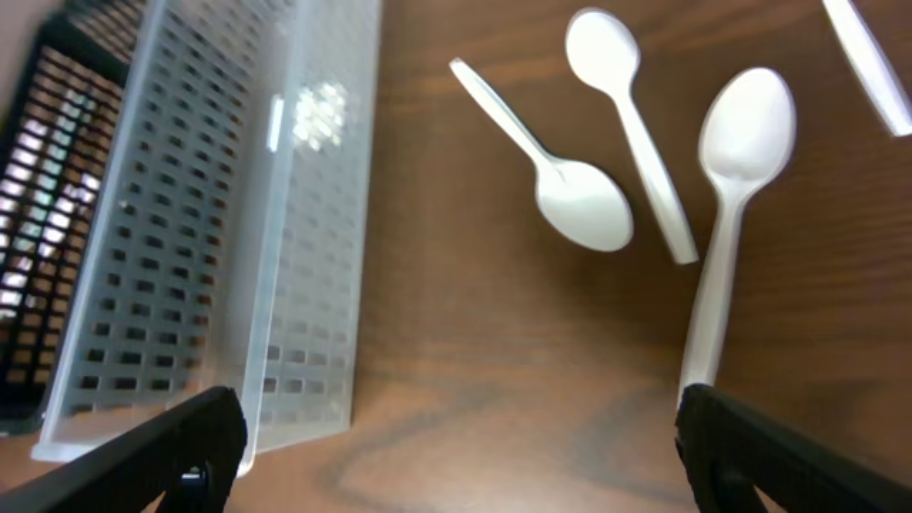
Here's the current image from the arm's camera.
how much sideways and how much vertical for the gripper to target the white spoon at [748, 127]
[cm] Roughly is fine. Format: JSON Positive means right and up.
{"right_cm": 14, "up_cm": 3}
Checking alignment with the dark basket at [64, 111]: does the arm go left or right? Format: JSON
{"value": "left"}
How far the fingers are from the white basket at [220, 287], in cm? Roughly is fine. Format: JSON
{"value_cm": 27}
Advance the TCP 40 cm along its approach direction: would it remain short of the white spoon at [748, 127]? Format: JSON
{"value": false}
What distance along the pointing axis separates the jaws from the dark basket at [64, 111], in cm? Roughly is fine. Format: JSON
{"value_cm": 28}
